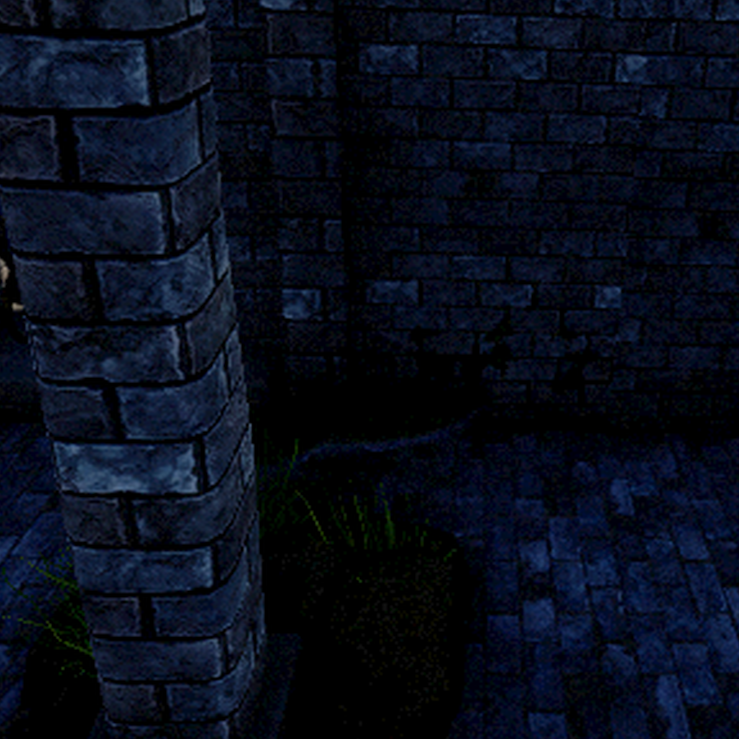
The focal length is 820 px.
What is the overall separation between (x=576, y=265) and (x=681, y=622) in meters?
2.18

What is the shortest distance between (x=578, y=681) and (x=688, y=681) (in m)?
0.54

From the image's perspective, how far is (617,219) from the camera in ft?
16.2

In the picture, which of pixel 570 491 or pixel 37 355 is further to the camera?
pixel 570 491

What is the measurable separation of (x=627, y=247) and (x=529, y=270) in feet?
2.13

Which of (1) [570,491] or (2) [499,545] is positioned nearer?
(2) [499,545]

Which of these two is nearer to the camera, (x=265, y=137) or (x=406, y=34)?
(x=406, y=34)

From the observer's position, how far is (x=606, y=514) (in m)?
5.05

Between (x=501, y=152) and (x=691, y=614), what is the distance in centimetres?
282

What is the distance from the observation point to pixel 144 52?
2.08 m

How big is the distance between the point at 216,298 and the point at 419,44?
8.62ft

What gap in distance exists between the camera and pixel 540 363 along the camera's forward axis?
554 cm

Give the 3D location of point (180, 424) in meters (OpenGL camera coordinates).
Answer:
(-0.53, -0.14, -2.63)

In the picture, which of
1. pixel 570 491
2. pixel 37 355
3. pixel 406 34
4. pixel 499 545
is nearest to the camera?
pixel 37 355

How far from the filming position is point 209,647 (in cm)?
309

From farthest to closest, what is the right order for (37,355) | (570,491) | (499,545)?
(570,491) > (499,545) > (37,355)

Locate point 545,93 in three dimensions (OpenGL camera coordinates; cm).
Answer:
(105, 164, -461)

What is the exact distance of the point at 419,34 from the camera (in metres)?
4.54

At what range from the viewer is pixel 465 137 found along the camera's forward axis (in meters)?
4.81

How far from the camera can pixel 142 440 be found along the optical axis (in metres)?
2.66

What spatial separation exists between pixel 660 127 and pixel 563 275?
114 cm

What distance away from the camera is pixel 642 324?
5.30 m

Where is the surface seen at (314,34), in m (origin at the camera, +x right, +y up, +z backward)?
(-0.30, 1.90, -4.56)
